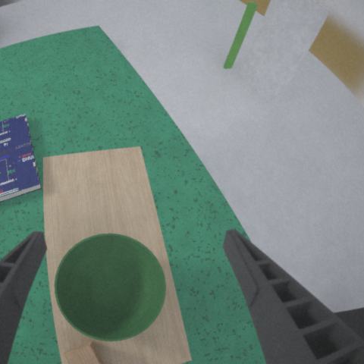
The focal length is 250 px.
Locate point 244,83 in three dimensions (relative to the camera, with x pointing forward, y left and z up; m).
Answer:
(2.417, -0.688, 1.021)

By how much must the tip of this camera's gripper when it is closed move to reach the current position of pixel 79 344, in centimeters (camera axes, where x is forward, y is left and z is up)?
(19.2, 12.5, -22.6)

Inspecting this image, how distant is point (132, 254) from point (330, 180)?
2255 millimetres

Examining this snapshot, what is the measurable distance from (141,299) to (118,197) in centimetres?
18.6

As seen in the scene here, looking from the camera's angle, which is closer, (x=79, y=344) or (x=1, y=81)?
(x=79, y=344)

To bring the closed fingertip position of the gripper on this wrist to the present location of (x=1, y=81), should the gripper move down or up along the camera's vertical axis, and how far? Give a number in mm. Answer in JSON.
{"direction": "up", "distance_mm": 313}

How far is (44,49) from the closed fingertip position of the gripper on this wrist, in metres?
0.789

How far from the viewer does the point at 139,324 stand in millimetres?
306

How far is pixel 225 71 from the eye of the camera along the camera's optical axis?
244.8cm

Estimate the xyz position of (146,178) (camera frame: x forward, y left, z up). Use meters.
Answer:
(0.472, 0.068, 0.007)

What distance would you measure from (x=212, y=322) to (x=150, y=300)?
0.122 m

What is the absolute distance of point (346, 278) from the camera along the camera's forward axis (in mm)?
1577

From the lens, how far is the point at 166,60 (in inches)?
90.42

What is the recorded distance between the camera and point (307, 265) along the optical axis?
154.2 centimetres

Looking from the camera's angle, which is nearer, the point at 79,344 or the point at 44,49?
the point at 79,344

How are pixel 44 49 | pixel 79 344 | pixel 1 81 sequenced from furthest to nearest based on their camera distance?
pixel 44 49 > pixel 1 81 > pixel 79 344

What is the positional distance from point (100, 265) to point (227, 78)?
7.959 feet

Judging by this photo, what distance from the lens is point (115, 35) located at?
237.0 cm

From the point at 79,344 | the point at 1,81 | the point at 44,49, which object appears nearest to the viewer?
the point at 79,344

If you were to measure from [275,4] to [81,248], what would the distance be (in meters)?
2.428

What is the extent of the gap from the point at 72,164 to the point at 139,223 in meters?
0.176

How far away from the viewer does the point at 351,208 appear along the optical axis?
1957 millimetres

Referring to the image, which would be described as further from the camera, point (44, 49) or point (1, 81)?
point (44, 49)

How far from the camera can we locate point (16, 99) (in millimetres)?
489

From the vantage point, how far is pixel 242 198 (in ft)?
5.466

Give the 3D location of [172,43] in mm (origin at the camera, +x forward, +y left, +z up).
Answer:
(2517, 56, 1578)
